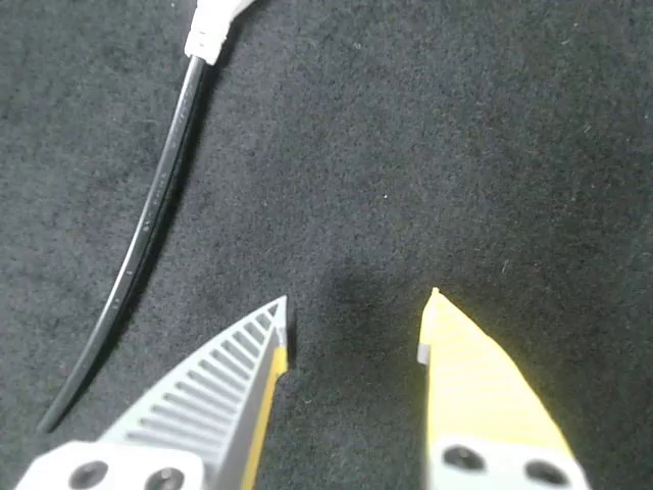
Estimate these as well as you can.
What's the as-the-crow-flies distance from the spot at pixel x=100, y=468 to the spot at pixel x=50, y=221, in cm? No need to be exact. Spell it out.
ten centimetres
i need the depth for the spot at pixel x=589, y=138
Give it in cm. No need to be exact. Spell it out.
fifteen centimetres
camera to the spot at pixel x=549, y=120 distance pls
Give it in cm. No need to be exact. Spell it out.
fifteen centimetres
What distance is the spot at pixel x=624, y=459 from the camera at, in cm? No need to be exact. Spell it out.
sixteen centimetres
